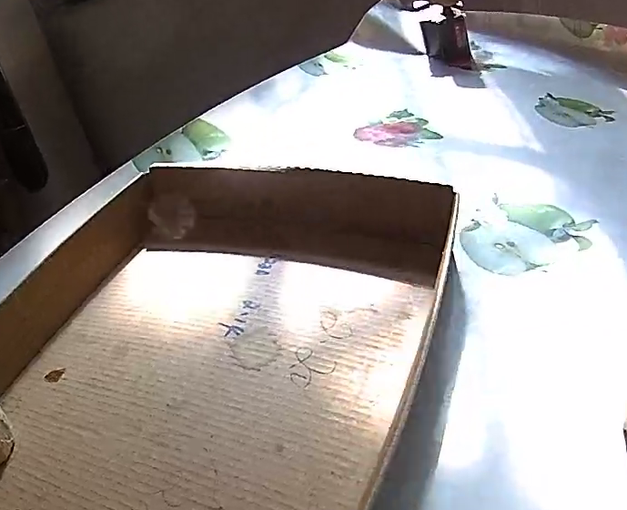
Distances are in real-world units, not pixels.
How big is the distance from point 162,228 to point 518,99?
0.374 metres

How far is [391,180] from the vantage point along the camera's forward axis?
0.310 meters

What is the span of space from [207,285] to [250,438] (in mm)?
111

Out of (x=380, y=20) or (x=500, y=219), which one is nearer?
(x=500, y=219)

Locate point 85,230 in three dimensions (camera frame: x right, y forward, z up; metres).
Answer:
(-0.134, 0.318, 0.019)

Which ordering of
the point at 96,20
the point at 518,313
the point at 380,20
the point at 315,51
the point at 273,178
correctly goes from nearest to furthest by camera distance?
the point at 518,313
the point at 273,178
the point at 380,20
the point at 315,51
the point at 96,20

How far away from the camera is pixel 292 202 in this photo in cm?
33.7

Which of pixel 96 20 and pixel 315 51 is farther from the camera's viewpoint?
pixel 96 20

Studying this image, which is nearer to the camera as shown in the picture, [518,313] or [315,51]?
[518,313]

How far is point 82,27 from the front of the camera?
1.789 meters

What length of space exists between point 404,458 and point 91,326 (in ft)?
0.602

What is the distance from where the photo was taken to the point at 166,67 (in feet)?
5.784

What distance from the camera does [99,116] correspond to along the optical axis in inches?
79.15

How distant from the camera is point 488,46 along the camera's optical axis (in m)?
0.663

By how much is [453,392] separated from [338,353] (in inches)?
2.16

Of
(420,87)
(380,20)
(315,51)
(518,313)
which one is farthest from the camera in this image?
(315,51)

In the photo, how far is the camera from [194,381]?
0.243m

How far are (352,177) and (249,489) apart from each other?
187mm

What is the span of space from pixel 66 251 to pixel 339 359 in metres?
0.171

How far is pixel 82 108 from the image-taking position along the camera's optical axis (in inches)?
79.01

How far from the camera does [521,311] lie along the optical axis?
10.63 inches

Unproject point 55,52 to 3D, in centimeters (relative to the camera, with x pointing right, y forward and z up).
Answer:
(-87.9, 186.0, 82.0)

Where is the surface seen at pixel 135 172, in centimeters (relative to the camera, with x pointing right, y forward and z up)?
(-12.9, 40.6, 6.6)
